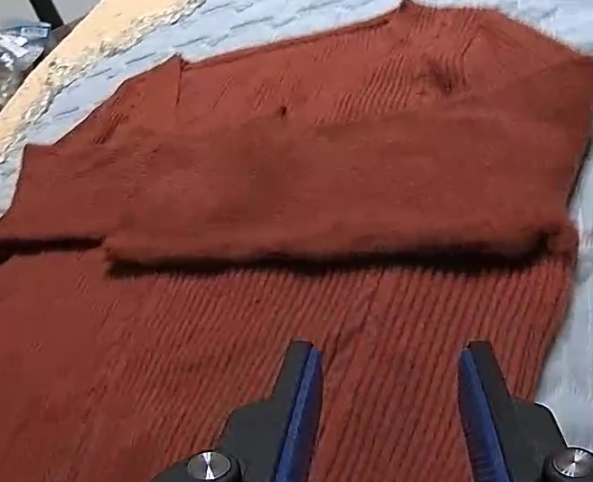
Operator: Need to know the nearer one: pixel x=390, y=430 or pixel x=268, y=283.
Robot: pixel x=390, y=430
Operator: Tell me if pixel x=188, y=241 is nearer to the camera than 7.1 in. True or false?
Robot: false
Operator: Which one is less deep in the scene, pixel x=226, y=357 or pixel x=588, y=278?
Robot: pixel x=588, y=278
